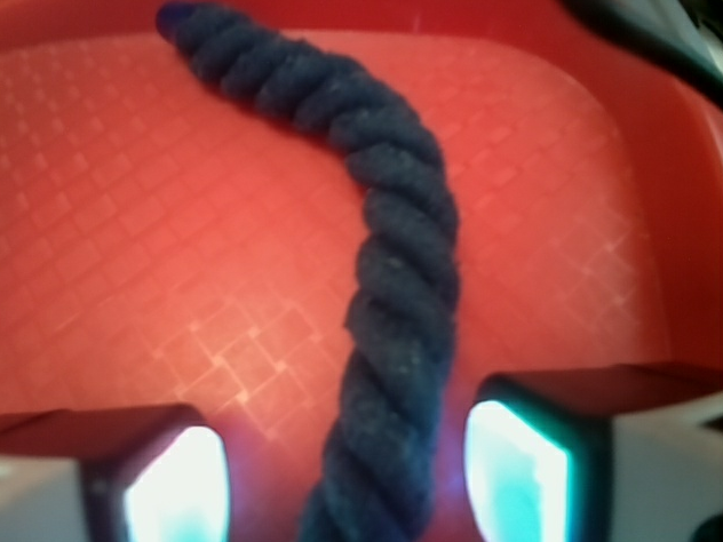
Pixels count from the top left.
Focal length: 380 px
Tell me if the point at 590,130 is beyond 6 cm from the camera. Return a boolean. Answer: True
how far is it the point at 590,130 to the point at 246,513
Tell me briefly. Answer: approx 11.2 cm
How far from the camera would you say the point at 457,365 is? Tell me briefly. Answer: 7.2 cm, roughly.
